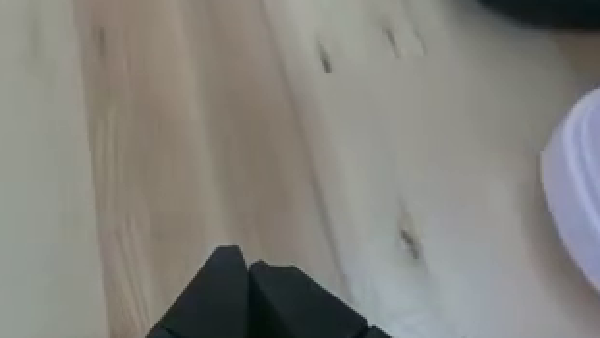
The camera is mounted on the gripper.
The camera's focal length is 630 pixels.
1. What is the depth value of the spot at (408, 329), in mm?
201 mm.
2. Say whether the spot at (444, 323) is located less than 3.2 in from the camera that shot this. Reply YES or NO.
NO
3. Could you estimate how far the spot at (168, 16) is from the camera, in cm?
Maybe 25.1 cm.
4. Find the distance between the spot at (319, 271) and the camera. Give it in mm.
It's about 208 mm away.
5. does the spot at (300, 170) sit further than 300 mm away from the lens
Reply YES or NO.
NO
